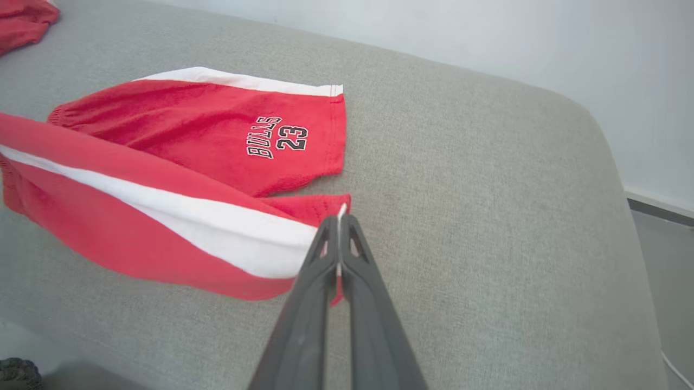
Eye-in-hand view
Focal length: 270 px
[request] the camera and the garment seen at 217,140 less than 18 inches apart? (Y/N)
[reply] Y
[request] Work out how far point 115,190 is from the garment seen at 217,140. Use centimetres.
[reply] 11.9 centimetres
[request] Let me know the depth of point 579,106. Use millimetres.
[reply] 419 millimetres
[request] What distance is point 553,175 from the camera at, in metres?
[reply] 0.314 metres
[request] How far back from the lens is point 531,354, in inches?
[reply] 8.9 inches
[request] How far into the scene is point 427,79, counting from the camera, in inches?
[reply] 14.8 inches
